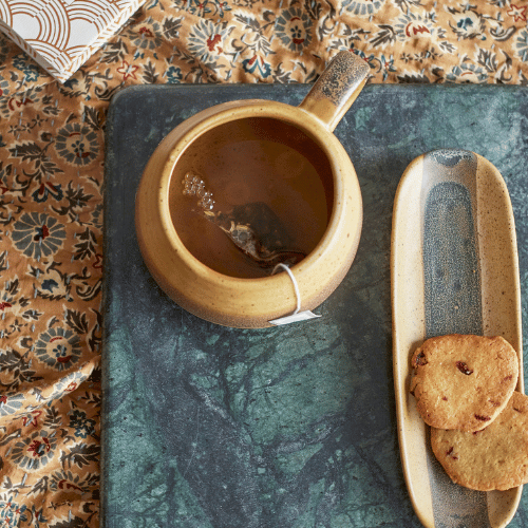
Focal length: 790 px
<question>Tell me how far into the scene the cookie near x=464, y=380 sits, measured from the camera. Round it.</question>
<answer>39 centimeters.</answer>
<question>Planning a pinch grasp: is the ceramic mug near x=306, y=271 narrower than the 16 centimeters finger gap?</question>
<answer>Yes.</answer>
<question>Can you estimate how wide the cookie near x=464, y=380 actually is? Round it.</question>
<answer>5 centimeters.</answer>
